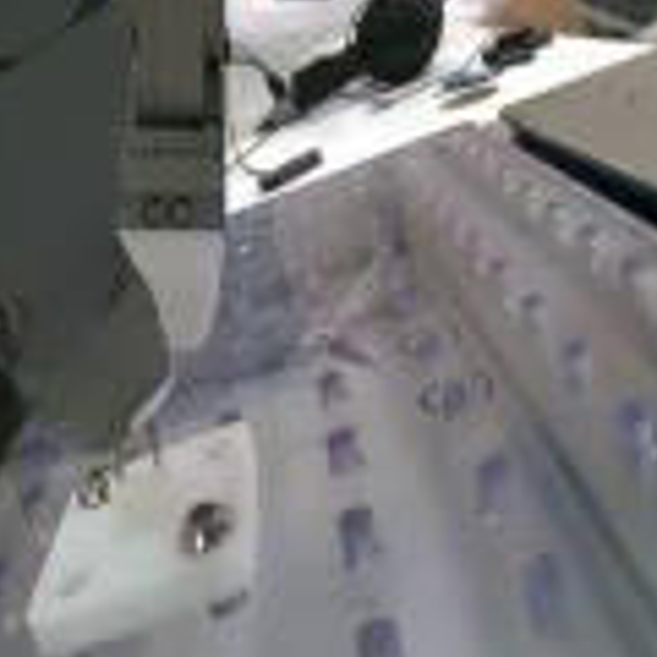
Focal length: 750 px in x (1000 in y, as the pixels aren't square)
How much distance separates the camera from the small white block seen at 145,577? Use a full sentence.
The small white block seen at 145,577 sits about 12.7 cm away.

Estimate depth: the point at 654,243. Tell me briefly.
The point at 654,243 sits about 18.6 cm away.

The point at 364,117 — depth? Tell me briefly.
Somewhere near 82.8 cm.

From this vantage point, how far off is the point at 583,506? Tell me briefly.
12.0 cm or so.

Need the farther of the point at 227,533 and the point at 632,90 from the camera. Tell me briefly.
The point at 632,90 is deeper.

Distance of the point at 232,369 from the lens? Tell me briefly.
Roughly 20.4 cm from the viewpoint.

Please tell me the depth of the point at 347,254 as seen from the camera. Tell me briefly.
Roughly 25.4 cm.

